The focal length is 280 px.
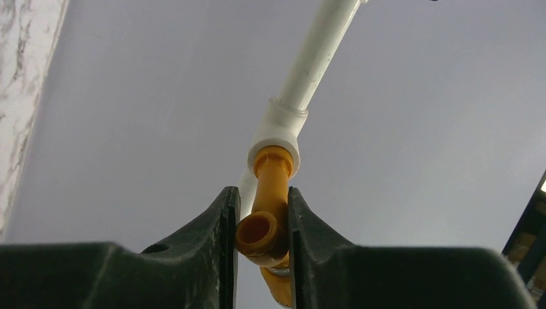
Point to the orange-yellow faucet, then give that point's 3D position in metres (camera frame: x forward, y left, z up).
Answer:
(266, 214), at (0.123, 0.003, -0.026)

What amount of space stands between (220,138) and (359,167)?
0.341m

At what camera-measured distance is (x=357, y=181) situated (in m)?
0.696

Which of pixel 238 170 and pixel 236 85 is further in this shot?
pixel 238 170

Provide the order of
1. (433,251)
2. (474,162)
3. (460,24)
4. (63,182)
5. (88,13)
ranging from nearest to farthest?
1. (433,251)
2. (88,13)
3. (63,182)
4. (460,24)
5. (474,162)

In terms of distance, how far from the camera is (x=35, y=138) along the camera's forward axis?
579 millimetres

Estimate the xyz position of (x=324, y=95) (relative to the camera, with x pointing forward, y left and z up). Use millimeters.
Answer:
(642, -116, 134)

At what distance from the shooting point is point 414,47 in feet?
2.112

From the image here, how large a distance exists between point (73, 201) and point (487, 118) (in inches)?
39.45

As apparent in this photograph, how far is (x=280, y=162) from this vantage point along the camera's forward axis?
0.635 feet

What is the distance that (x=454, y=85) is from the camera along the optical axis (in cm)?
67.2

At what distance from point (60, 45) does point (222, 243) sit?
66.0cm

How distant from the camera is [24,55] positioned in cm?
47.2

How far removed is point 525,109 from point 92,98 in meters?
1.022

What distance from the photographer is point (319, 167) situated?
677 mm

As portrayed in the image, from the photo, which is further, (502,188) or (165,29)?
(502,188)

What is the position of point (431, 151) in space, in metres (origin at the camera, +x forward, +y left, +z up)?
(0.701, -0.396, 0.007)

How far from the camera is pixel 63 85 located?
57.2 centimetres
